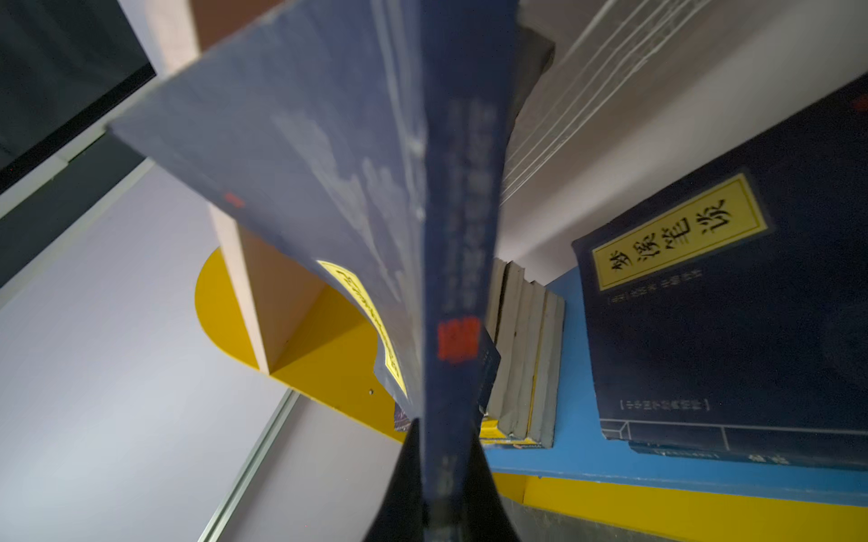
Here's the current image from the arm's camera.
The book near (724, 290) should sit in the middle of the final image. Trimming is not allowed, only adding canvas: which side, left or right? right
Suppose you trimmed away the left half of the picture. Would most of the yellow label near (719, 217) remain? yes
